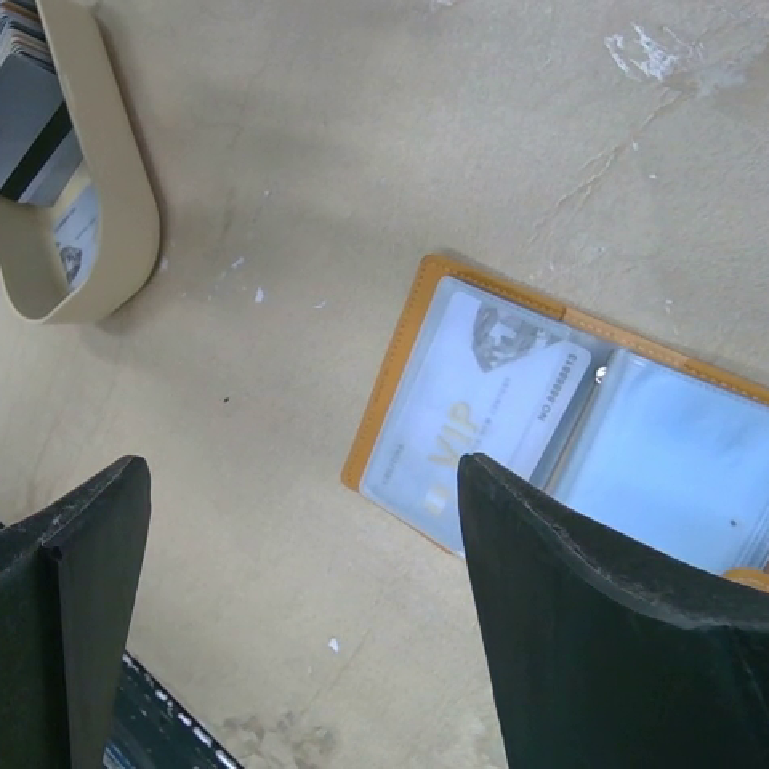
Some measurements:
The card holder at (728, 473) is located 13.7 centimeters from the end effector's fingertips.
